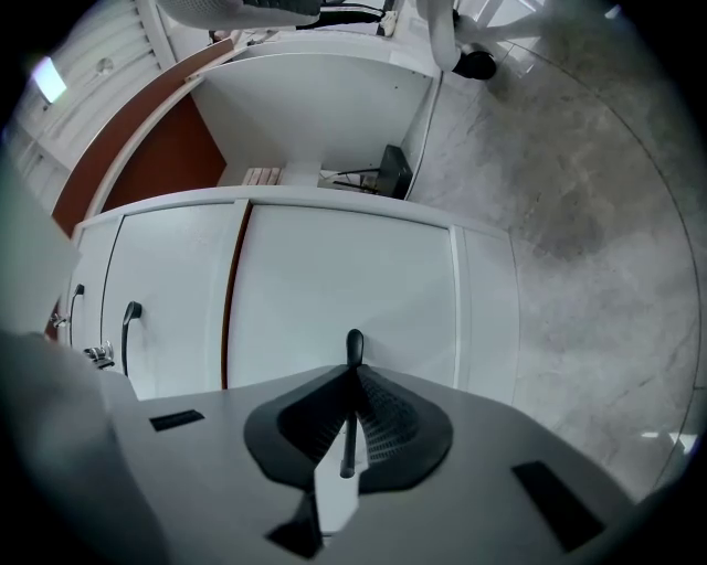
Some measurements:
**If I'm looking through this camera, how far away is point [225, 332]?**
About 0.087 metres.

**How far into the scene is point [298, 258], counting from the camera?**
The depth is 0.104 metres.

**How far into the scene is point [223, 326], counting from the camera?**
0.086 metres or so.

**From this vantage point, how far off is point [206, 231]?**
Around 0.092 metres.

